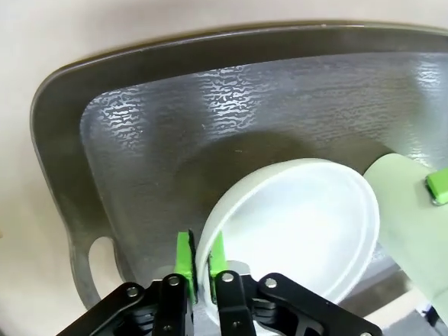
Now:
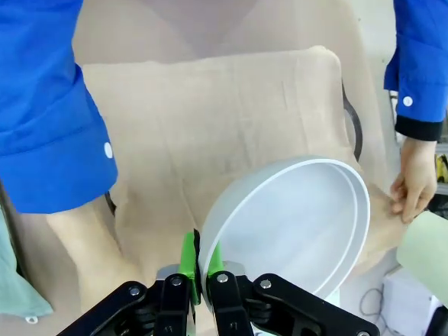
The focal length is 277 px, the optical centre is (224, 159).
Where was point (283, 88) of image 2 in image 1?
[427, 91]
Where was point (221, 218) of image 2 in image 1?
moved
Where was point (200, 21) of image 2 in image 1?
out of view
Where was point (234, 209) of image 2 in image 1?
moved
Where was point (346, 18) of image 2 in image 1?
out of view
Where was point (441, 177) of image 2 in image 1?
out of view
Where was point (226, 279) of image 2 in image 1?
on the gripper
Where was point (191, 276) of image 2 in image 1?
on the gripper
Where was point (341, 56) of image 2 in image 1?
out of view
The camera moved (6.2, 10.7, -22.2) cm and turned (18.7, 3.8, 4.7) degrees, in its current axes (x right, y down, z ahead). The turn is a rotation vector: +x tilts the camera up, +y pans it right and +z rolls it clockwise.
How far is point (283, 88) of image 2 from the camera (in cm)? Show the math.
In image 1: (427, 91)
Lens distortion: too large to triangulate
Depth by eye ≈ 43.1 cm
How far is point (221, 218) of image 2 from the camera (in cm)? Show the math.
In image 1: it moved, so can't triangulate
Depth by eye ≈ 12.0 cm
